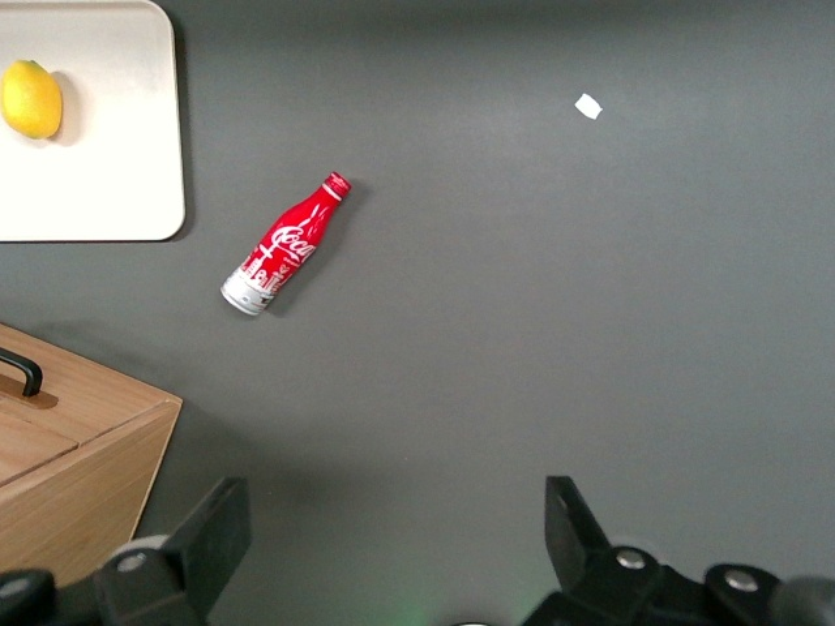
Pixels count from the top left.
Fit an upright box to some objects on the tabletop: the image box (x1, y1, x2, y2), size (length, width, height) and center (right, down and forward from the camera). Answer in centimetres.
- red coca-cola bottle: [220, 172, 351, 316]; [18.2, 5.0, 5.3]; [-14.0, -7.8, 57.1] cm

